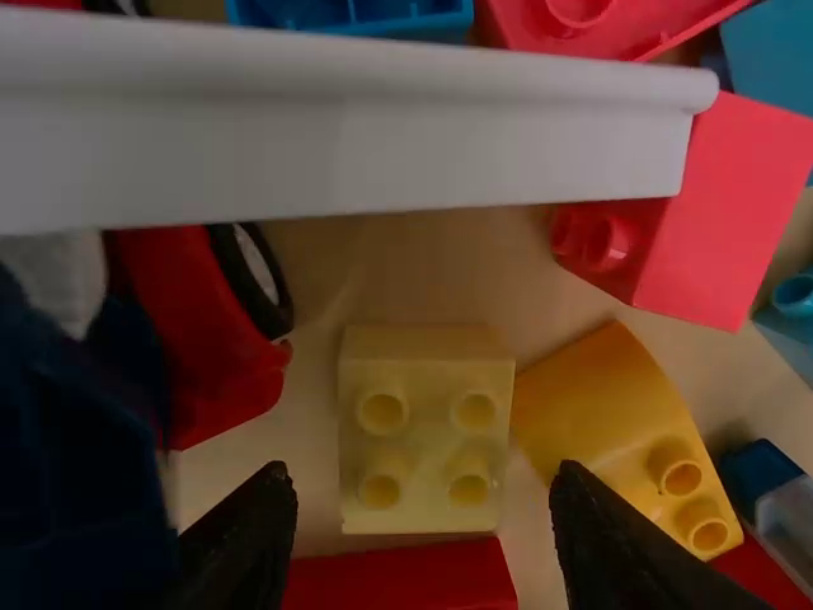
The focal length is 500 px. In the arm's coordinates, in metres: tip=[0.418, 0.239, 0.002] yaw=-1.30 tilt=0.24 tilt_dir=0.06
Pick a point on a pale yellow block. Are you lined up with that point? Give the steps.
Pale yellow block: at (424, 432)
Spot straight below the gripper: (419, 489)
Gap right in the image ≈ 0.000 m
Gap up in the image ≈ 0.012 m
Image right, in the arm's axes = (cos(yaw), sin(yaw)) = (cos(-1.30), sin(-1.30)) = (0.267, -0.964)
Image up, in the arm's axes = (-sin(yaw), cos(yaw)) = (0.964, 0.267)
Move = gap right × image right + gap up × image up = 0.000 × (0.267, -0.964) + 0.012 × (0.964, 0.267) = (0.012, 0.003) m
Goal = tip + move = (0.418, 0.239) + (0.012, 0.003) = (0.430, 0.242) m
Length of the move = √(0.012² + 0.003²) = 0.012 m
Lined up (within 0.02 m)? 0.012 < 0.02, so yes
